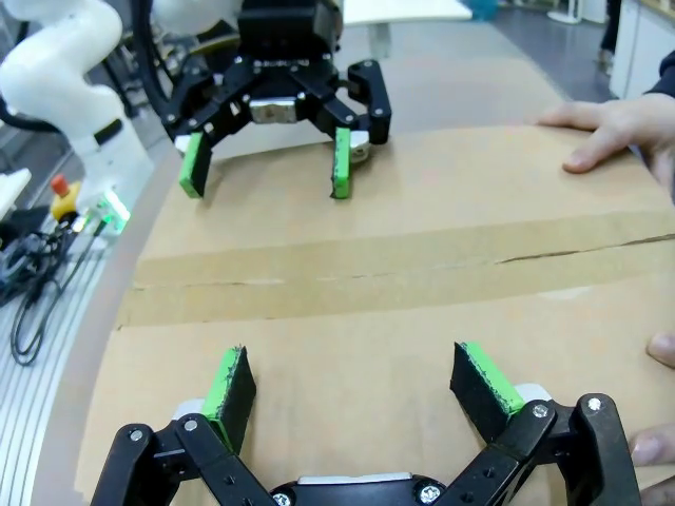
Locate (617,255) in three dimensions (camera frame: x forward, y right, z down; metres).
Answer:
(0.156, 0.139, -0.003)

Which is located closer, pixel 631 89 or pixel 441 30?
pixel 631 89

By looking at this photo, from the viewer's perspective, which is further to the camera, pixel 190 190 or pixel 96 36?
pixel 96 36

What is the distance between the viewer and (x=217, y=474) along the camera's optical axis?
76 mm

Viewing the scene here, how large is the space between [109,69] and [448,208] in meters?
3.50

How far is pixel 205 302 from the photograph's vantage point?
0.583 feet

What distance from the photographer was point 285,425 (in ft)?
0.43

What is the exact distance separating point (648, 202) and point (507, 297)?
0.12 metres

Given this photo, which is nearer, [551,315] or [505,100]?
[551,315]

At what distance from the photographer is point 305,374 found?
146 millimetres

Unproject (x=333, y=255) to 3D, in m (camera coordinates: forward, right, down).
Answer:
(0.186, -0.002, -0.003)

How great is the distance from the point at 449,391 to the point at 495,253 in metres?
0.07

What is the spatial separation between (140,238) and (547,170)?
40.0 centimetres

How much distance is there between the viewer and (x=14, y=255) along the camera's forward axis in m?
0.59

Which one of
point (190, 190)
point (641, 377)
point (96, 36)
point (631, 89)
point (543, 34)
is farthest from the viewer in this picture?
point (543, 34)

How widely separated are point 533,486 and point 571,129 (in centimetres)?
25.1

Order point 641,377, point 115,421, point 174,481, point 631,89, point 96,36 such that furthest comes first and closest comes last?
point 631,89 → point 96,36 → point 115,421 → point 641,377 → point 174,481

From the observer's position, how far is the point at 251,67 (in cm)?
23.5

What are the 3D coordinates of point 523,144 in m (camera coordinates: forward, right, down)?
(0.232, 0.126, -0.079)

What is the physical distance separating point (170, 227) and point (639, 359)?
0.833ft

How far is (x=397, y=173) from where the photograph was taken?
224 mm

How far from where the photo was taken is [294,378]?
5.70 inches

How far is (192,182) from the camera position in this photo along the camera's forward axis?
0.21 m
